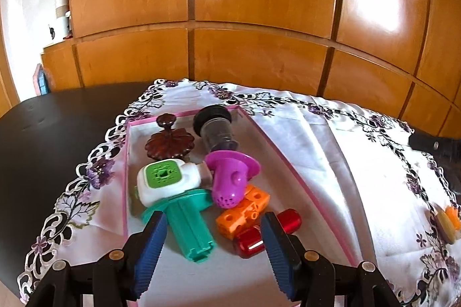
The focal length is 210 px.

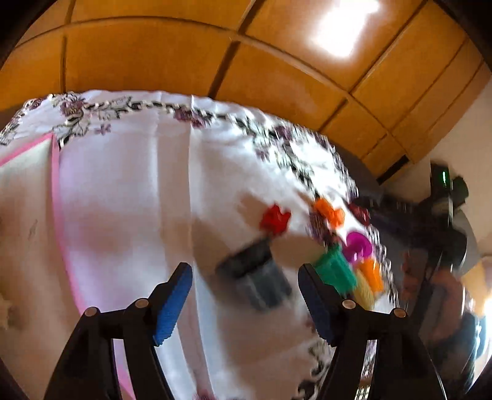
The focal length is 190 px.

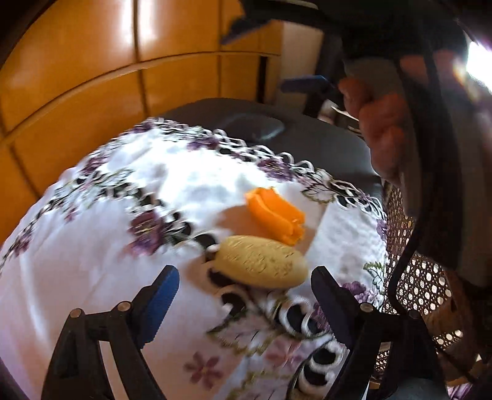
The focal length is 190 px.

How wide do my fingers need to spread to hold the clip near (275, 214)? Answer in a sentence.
My estimate is 33mm.
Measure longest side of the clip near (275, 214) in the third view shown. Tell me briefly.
Probably 72mm.
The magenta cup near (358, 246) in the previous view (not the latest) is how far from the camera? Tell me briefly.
About 245mm.
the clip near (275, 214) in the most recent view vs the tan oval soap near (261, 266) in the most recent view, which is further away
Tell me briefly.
The clip, I'd say.
